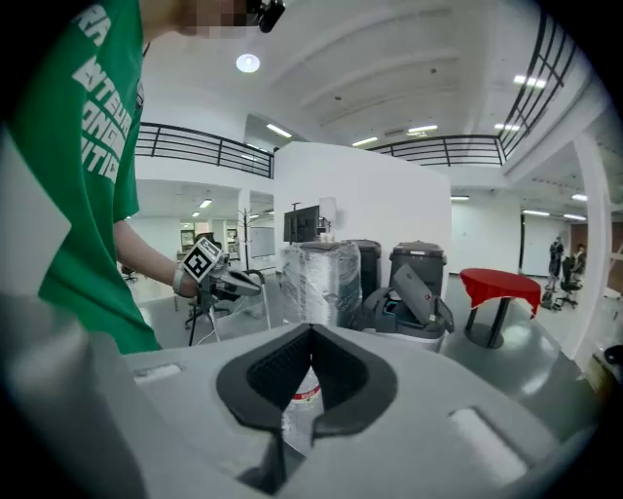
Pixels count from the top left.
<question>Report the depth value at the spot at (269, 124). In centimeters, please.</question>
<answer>434.0 cm.</answer>
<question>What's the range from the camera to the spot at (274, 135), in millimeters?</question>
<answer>Approximately 4987 mm.</answer>
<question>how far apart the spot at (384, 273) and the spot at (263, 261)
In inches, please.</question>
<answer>Roughly 139.1 in.</answer>
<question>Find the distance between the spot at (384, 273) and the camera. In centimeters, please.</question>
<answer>About 219.3 cm from the camera.</answer>
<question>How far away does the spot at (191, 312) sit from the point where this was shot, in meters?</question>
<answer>Approximately 1.713 m.</answer>
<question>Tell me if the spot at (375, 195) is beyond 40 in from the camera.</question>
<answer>Yes</answer>
